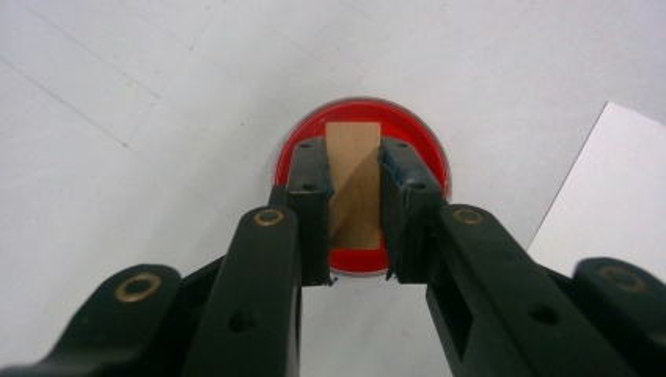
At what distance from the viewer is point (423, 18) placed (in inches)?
6.57

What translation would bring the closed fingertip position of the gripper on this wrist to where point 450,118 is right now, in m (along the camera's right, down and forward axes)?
(0.051, -0.029, 0.056)

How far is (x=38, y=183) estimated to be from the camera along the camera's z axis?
17.9 cm

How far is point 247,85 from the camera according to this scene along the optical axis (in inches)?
6.79

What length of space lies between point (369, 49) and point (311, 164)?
100 mm

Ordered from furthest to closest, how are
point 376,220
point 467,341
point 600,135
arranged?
point 600,135 > point 376,220 > point 467,341

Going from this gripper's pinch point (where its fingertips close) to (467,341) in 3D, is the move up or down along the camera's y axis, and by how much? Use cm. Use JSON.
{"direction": "down", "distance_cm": 3.6}

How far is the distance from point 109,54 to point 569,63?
0.232 metres

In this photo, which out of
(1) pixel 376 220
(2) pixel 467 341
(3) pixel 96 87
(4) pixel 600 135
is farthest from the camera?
(3) pixel 96 87

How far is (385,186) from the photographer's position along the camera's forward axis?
97mm

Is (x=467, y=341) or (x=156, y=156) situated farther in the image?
(x=156, y=156)

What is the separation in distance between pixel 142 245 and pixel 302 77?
0.118 meters

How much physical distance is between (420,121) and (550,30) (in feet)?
0.263

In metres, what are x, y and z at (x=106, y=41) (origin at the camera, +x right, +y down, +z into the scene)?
(-0.121, -0.078, 0.179)

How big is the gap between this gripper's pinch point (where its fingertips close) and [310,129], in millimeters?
53

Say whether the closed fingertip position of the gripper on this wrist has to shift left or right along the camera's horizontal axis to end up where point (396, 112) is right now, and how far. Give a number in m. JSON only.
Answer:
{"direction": "right", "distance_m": 0.024}

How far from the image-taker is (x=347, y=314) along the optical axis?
163mm

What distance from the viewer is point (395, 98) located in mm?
166

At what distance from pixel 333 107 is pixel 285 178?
3.9cm

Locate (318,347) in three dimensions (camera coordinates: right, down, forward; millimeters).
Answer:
(-7, 77, 164)

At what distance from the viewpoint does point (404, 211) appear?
0.271ft

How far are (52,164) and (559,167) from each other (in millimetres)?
255

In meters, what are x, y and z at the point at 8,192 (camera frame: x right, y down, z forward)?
(-0.172, 0.002, 0.180)

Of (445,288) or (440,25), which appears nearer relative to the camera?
(445,288)

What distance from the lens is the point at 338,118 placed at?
0.154 meters

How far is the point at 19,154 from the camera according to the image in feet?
0.591
